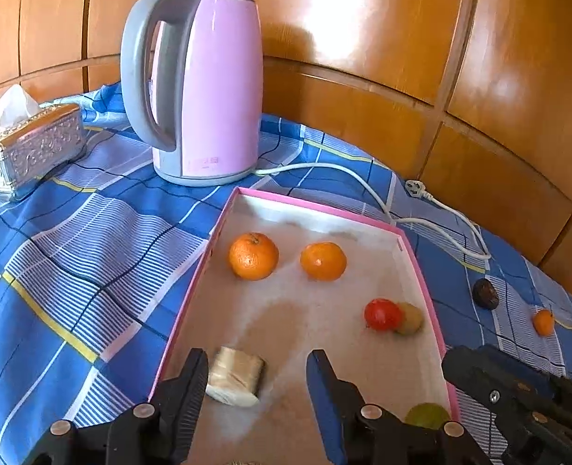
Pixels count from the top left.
| the silver tissue box camera depth | 27 cm. |
| the red tomato located at (383,314) distance to camera | 20 cm. |
| range to the point at (167,203) | 30 cm. |
| closest to lens, the pink kettle or the point at (303,367) | The point at (303,367). |
